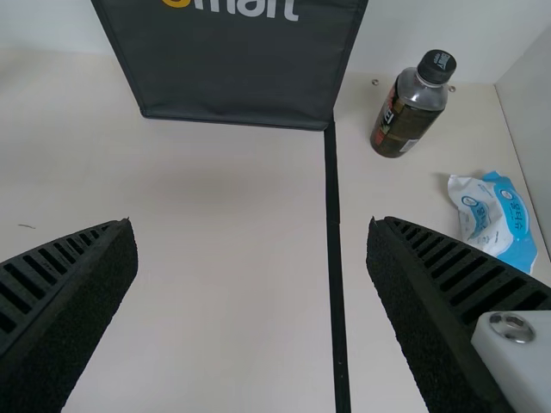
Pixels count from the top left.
Looking at this photo, what's the depth of the point at (140, 241) (cm)?

44.2 cm

How far does the point at (447, 299) lie from the point of view of this shot (cm)?

7.5 cm

Which has more distance from the camera: the point at (175, 183) or the point at (446, 372)?

the point at (175, 183)

What depth does the camera see the point at (116, 77) at (cm)?

55.6 cm

delta depth the point at (343, 207) vs the point at (160, 354) (cm)?

9.7 cm

Measure the straight-line distance from the point at (175, 183) to the point at (116, 77). I need it in cm.

23.1 cm

